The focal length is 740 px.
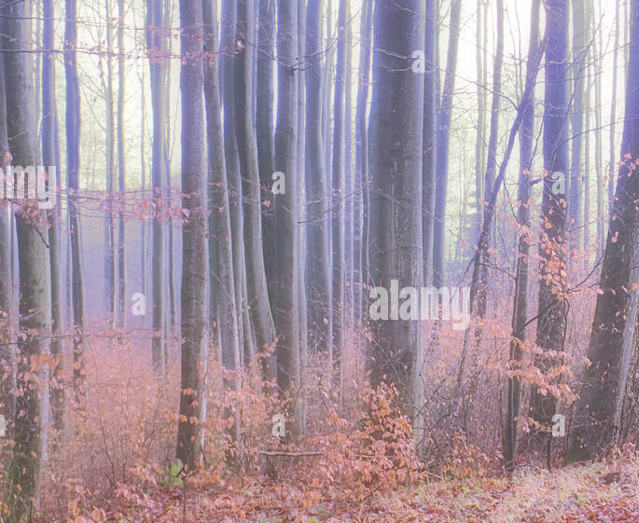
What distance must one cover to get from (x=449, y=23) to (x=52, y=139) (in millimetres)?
10799

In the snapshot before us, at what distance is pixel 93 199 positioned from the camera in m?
9.60

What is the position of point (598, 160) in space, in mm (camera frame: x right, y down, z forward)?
(9050, -3284, 23675)

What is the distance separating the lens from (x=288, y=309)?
35.4 ft

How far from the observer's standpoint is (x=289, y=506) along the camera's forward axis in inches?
322

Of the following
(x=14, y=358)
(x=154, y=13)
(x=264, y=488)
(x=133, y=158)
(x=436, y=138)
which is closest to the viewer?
(x=14, y=358)

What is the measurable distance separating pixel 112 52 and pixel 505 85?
11919 mm

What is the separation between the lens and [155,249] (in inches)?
796

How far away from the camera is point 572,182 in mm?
19500

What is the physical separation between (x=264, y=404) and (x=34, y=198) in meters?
4.16

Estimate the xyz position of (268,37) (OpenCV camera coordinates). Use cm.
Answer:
(-73, -339, 1210)

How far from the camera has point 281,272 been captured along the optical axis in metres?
11.0

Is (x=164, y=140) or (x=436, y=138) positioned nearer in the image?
(x=436, y=138)

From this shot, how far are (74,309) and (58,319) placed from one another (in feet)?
17.2

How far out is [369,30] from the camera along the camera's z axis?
2050cm

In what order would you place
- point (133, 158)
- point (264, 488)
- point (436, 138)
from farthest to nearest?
point (133, 158)
point (436, 138)
point (264, 488)

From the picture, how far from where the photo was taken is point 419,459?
8842 millimetres

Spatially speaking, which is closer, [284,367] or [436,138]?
[284,367]

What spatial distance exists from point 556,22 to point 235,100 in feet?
14.8

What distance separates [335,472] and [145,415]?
13.0 ft

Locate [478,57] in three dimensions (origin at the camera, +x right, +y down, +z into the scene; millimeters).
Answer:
(5418, -6868, 25618)

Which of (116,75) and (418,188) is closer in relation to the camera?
(418,188)

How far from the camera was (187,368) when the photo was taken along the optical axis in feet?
31.4
